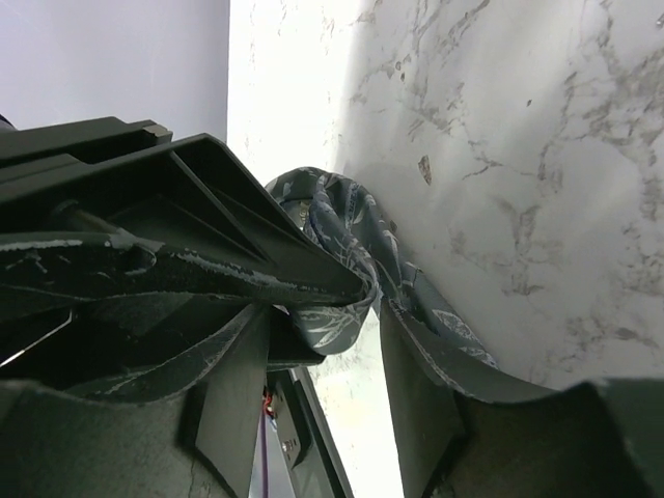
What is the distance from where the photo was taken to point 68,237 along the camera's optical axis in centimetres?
8.5

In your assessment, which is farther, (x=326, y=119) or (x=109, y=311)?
(x=326, y=119)

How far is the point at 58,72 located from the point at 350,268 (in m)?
0.453

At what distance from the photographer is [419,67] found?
0.147m

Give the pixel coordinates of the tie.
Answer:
[353, 228]

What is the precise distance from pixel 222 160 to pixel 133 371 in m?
0.076

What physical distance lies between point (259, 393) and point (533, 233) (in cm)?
9.3

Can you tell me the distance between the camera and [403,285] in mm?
152

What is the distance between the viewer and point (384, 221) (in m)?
0.173

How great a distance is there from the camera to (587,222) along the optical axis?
3.83 inches

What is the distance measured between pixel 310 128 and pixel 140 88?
32.7 cm

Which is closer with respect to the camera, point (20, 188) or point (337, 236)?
point (20, 188)

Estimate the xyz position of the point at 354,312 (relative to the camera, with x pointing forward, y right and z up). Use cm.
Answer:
(14.6, 0.9, -2.3)

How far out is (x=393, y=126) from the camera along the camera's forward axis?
16.8cm

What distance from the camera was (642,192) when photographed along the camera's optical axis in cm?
8.5

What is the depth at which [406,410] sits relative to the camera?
10.1 cm

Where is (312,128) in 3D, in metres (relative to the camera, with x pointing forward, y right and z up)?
(0.247, -0.011, 0.074)

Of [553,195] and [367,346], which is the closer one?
[553,195]
